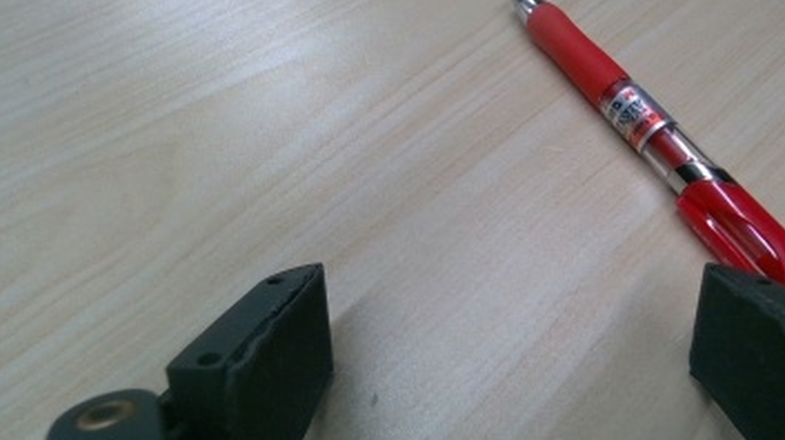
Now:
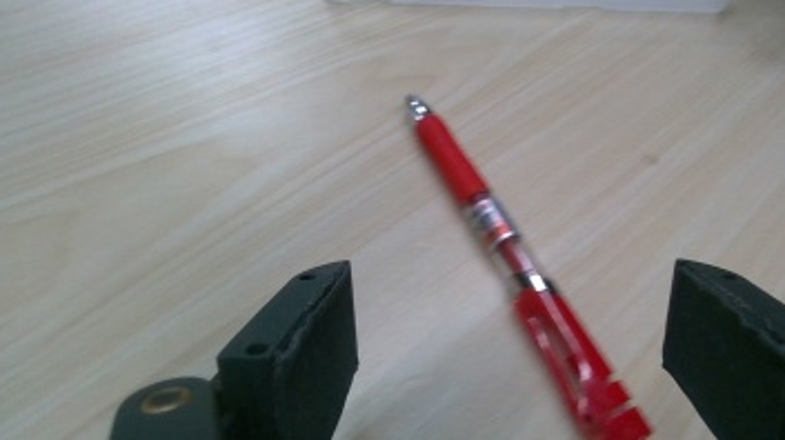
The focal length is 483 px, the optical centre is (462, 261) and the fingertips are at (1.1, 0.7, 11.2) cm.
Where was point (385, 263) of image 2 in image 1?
[513, 173]
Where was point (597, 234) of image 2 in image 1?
[759, 123]
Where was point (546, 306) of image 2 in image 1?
[721, 198]
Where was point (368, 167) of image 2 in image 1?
[478, 71]
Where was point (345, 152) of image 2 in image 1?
[450, 57]
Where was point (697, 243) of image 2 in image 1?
out of view
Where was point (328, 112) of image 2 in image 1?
[423, 18]
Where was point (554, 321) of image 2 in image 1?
[734, 214]
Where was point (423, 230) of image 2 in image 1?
[553, 132]
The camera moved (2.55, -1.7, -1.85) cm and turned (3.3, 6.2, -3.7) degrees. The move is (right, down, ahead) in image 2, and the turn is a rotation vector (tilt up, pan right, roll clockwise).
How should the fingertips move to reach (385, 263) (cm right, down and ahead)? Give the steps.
In image 1: (513, 173)
Lens distortion: small
Without the rotation = (513, 173) rotated by (-3.3, -6.2, 3.7) degrees = (465, 204)
Disparity in x = 465 - 385 = 80 px
Pixels from centre = 465 - 462 = 3 px
Depth = (focal length * move right - pixels from centre * move ahead) / disparity = (483 * 2.55 - 3 * (-1.85)) / 80 = (1231.65 - (-5.55)) / 80 = 1237.2 / 80 = 15.5 cm
Right of the camera = (x - centre x) * depth / focal length = (385 - 462) * 15.5 / 483 = -2.5 cm
Down from the camera = (y - centre y) * depth / focal length = (263 - 261) * 15.5 / 483 = 0.1 cm
From the fingertips = (right, down, depth) - fingertips = (-2.5, 0.1, 15.5) - (1.1, 0.7, 11.2) = (-3.6, -0.6, 4.3) cm
Is that point where the fingertips would close? no
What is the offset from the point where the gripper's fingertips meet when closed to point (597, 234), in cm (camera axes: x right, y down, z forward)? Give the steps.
In image 1: (759, 123)
Lens distortion: small
Without the rotation = (759, 123) rotated by (-3.3, -6.2, 3.7) degrees = (695, 176)
Disparity in x = 695 - 597 = 98 px
Pixels from centre = 695 - 462 = 233 px
Depth = (focal length * move right - pixels from centre * move ahead) / disparity = (483 * 2.55 - 233 * (-1.85)) / 98 = (1231.65 - (-431.05)) / 98 = 1662.7 / 98 = 17.0 cm
Right of the camera = (x - centre x) * depth / focal length = (597 - 462) * 17.0 / 483 = 4.8 cm
Down from the camera = (y - centre y) * depth / focal length = (234 - 261) * 17.0 / 483 = -1.0 cm
From the fingertips = (right, down, depth) - fingertips = (4.8, -1.0, 17.0) - (1.1, 0.7, 11.2) = (3.7, -1.7, 5.8) cm
Is that point where the fingertips would close? no
